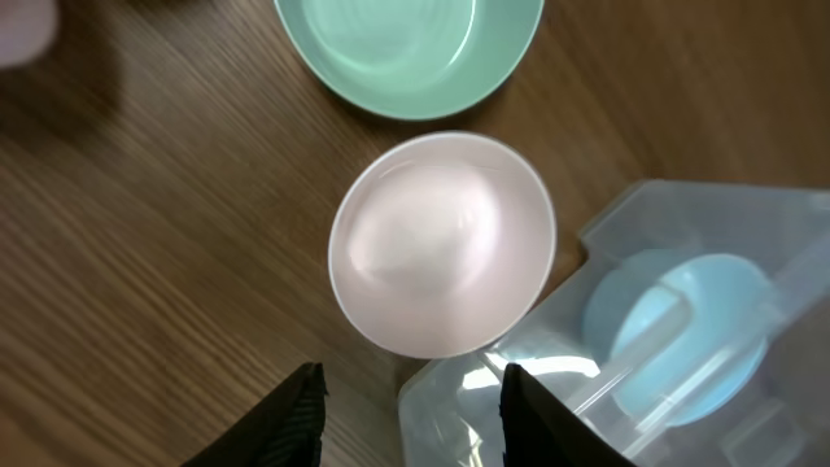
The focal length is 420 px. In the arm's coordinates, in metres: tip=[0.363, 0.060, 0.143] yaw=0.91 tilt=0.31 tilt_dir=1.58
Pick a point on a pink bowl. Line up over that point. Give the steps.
Pink bowl: pixel (442, 245)
Where the gripper would land: (350, 225)
Error right in the image ≈ 0.056 m
Error up in the image ≈ -0.018 m
Image right, in the arm's axes = (cos(yaw), sin(yaw)) = (cos(0.91), sin(0.91)) = (0.614, 0.790)
Image up, in the arm's axes = (-sin(yaw), cos(yaw)) = (-0.790, 0.614)
Move = error right * image right + error up * image up = 0.056 * (0.614, 0.790) + (-0.018) * (-0.790, 0.614) = (0.049, 0.033) m
Target = tip + move = (0.363, 0.060) + (0.049, 0.033) = (0.412, 0.093) m
Length of the move = sqrt(0.049^2 + 0.033^2) = 0.059 m
Already lined up (within 0.02 m)? 0.059 >= 0.02, so no
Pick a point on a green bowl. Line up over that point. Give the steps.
Green bowl: pixel (413, 57)
Where the gripper would land: (350, 225)
Error right in the image ≈ 0.035 m
Error up in the image ≈ 0.090 m
Image right, in the arm's axes = (cos(yaw), sin(yaw)) = (cos(0.91), sin(0.91)) = (0.614, 0.790)
Image up, in the arm's axes = (-sin(yaw), cos(yaw)) = (-0.790, 0.614)
Move = error right * image right + error up * image up = 0.035 * (0.614, 0.790) + 0.090 * (-0.790, 0.614) = (-0.050, 0.083) m
Target = tip + move = (0.363, 0.060) + (-0.050, 0.083) = (0.313, 0.143) m
Length of the move = sqrt((-0.050)^2 + 0.083^2) = 0.097 m
Already lined up (within 0.02 m)? 0.097 >= 0.02, so no
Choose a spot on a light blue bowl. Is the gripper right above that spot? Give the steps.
Light blue bowl: pixel (721, 283)
Where the gripper would land: (350, 225)
Error right in the image ≈ 0.200 m
Error up in the image ≈ -0.029 m
Image right, in the arm's axes = (cos(yaw), sin(yaw)) = (cos(0.91), sin(0.91)) = (0.614, 0.790)
Image up, in the arm's axes = (-sin(yaw), cos(yaw)) = (-0.790, 0.614)
Move = error right * image right + error up * image up = 0.200 * (0.614, 0.790) + (-0.029) * (-0.790, 0.614) = (0.146, 0.140) m
Target = tip + move = (0.363, 0.060) + (0.146, 0.140) = (0.509, 0.200) m
Length of the move = sqrt(0.146^2 + 0.140^2) = 0.202 m
Lined up (within 0.02 m)? 0.202 >= 0.02, so no
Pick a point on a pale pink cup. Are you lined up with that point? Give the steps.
Pale pink cup: pixel (27, 40)
Where the gripper would land: (350, 225)
Error right in the image ≈ -0.140 m
Error up in the image ≈ 0.090 m
Image right, in the arm's axes = (cos(yaw), sin(yaw)) = (cos(0.91), sin(0.91)) = (0.614, 0.790)
Image up, in the arm's axes = (-sin(yaw), cos(yaw)) = (-0.790, 0.614)
Move = error right * image right + error up * image up = -0.140 * (0.614, 0.790) + 0.090 * (-0.790, 0.614) = (-0.157, -0.055) m
Target = tip + move = (0.363, 0.060) + (-0.157, -0.055) = (0.206, 0.005) m
Length of the move = sqrt((-0.157)^2 + (-0.055)^2) = 0.166 m
Lined up (within 0.02 m)? 0.166 >= 0.02, so no
